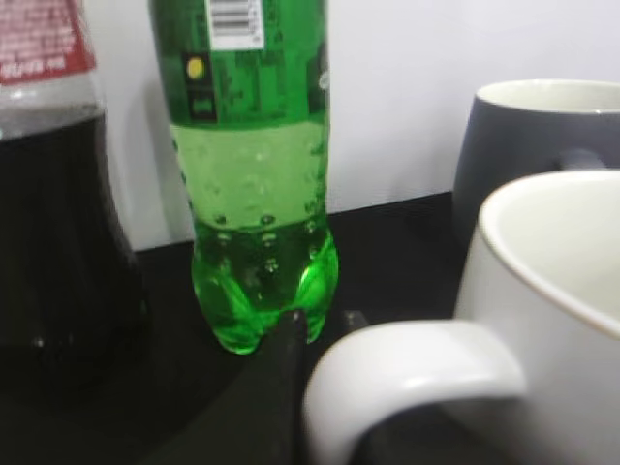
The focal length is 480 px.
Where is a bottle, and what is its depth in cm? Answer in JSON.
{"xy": [244, 62], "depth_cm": 14.4}
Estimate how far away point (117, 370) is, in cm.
18.5
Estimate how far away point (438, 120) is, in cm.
31.7
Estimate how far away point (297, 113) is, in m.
0.157
